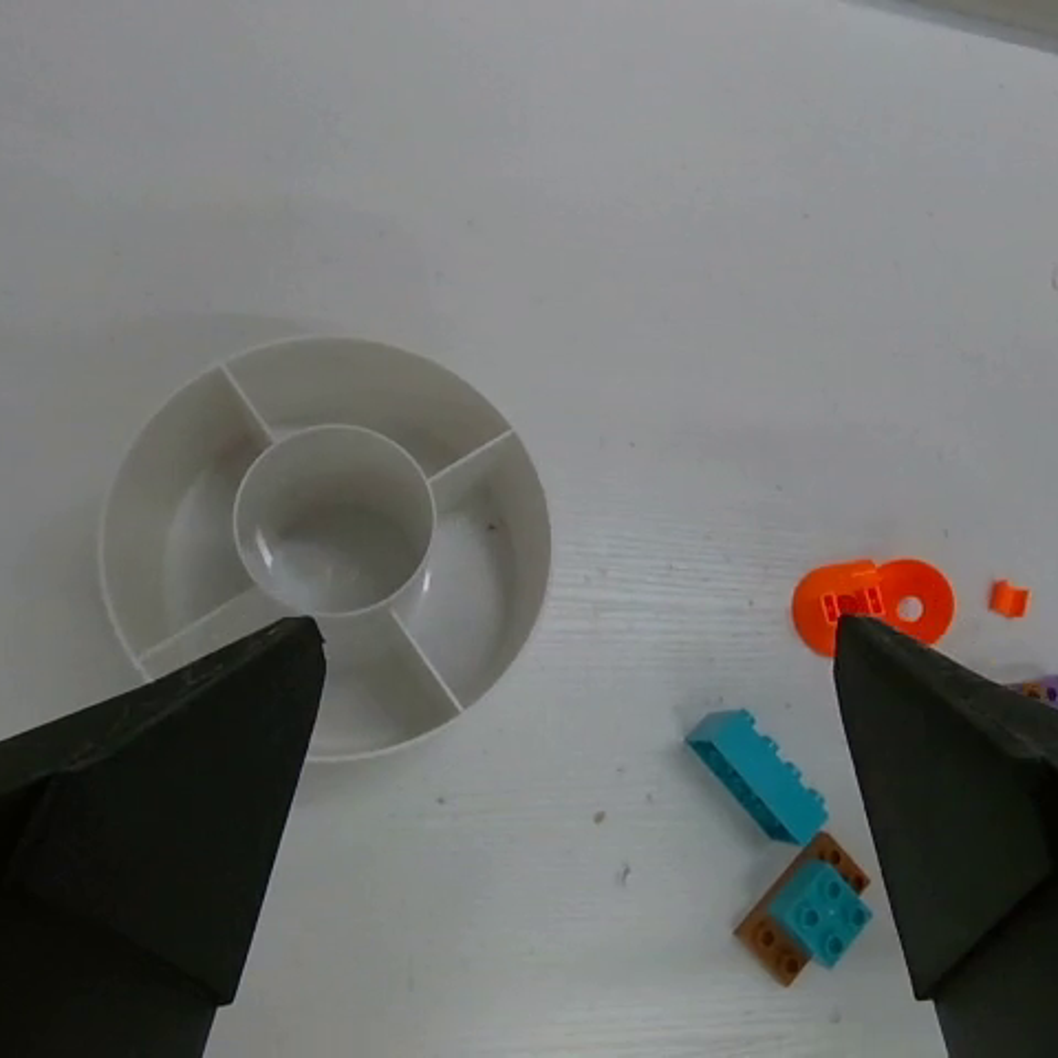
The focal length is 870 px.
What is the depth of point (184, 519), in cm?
35.6
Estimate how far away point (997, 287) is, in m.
0.523
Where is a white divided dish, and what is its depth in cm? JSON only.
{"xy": [327, 479], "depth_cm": 29.7}
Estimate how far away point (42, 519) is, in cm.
35.5
